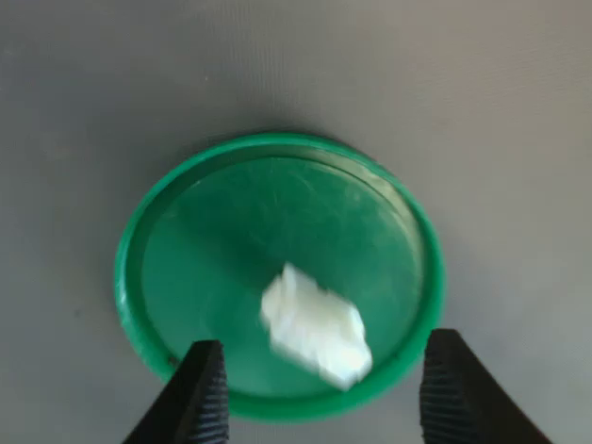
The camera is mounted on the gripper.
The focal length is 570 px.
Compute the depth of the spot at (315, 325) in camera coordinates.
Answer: 14.9 centimeters
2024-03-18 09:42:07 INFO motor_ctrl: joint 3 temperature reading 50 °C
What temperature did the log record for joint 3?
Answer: 50 °C
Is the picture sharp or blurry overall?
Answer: Blurry
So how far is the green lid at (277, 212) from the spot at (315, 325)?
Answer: 3.1 centimeters
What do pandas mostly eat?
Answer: Pandas mostly eat bamboo.
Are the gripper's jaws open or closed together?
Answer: The jaws are open, with a gap between them.
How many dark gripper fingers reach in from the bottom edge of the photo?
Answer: Two fingers
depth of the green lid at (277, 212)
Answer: 14.8 centimeters
